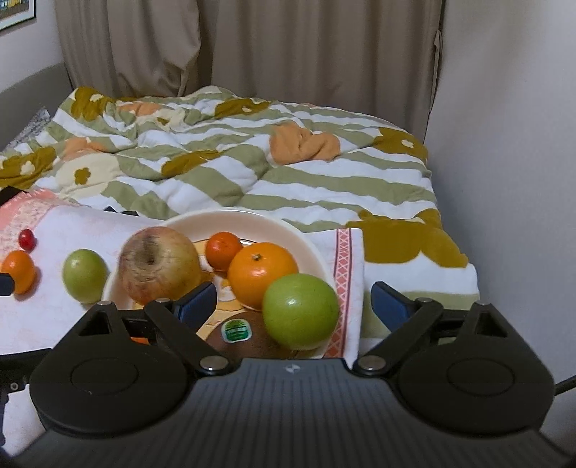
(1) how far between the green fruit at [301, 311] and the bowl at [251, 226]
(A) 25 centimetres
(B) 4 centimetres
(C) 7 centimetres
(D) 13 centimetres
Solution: (D)
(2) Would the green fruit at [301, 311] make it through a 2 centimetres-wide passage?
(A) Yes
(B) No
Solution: (B)
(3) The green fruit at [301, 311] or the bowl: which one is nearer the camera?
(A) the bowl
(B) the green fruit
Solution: (B)
